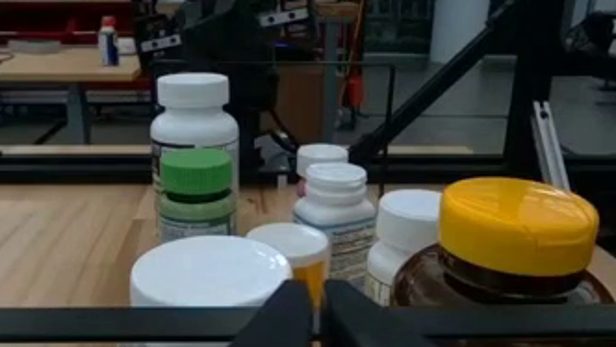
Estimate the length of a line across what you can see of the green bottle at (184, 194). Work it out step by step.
Physical size ≈ 4.3 cm
Endpoints: (159, 196), (231, 192)
Apparent size = √((231 - 159)² + (196 - 192)²) = 72 px
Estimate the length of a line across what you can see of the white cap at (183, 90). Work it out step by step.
Physical size ≈ 5.0 cm
Endpoints: (158, 90), (229, 90)
Apparent size = 229 - 158 = 71 px
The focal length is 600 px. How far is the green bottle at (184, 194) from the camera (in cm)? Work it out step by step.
Depth = focal length · physical size / apparent size = 600 · 4.3 / 72 = 35.8 cm
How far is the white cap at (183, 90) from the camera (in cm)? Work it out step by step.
Depth = focal length · physical size / apparent size = 600 · 5.0 / 71 = 42.3 cm
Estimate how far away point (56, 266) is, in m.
0.545
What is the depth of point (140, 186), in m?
0.761
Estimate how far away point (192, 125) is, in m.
0.427
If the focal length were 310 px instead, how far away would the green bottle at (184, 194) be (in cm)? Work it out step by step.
Depth = focal length · physical size / apparent size = 310 · 4.3 / 72 = 18.5 cm
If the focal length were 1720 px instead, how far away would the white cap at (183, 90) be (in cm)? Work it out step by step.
Depth = focal length · physical size / apparent size = 1720 · 5.0 / 71 = 121.1 cm
